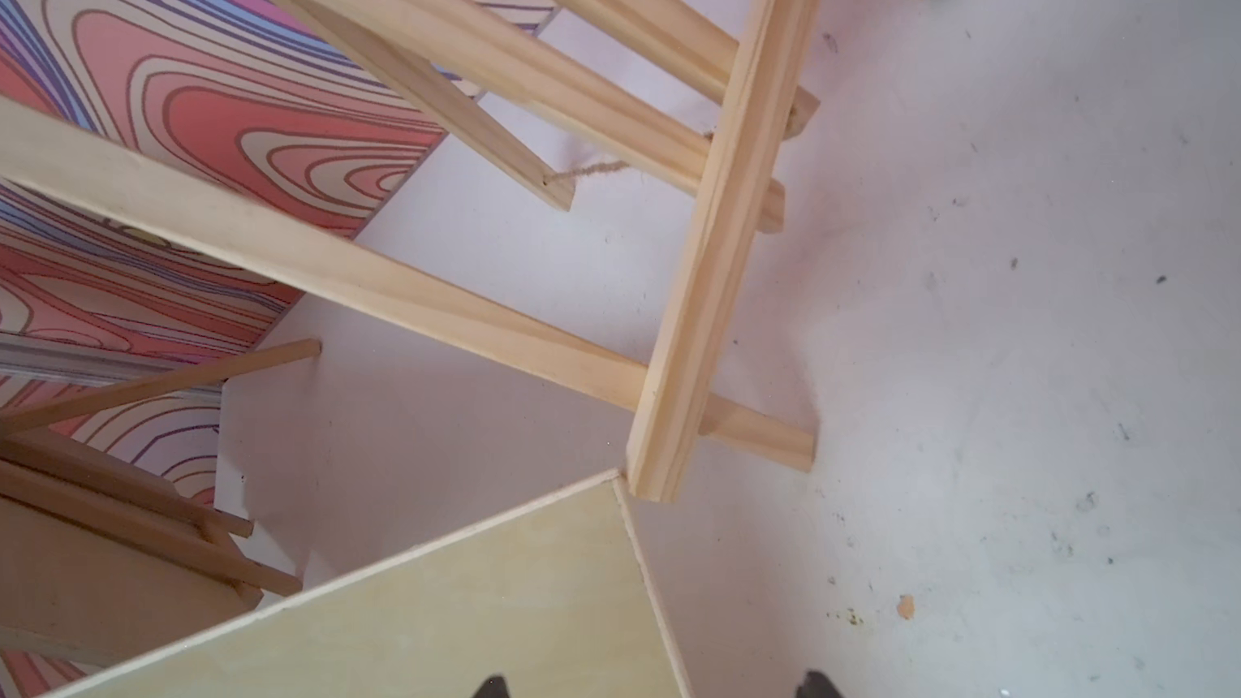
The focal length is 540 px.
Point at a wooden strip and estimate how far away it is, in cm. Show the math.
Pixel: (681, 338)
Opposite edges: (701, 191), (758, 207)
Apparent size = sqrt((758 - 701)^2 + (207 - 191)^2) = 59 px
True size: about 1.7 cm
Depth = focal length * true size / apparent size = 540 * 1.7 / 59 = 15.6 cm
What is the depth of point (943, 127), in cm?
21.1
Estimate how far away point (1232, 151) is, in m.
0.16
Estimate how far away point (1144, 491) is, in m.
0.16
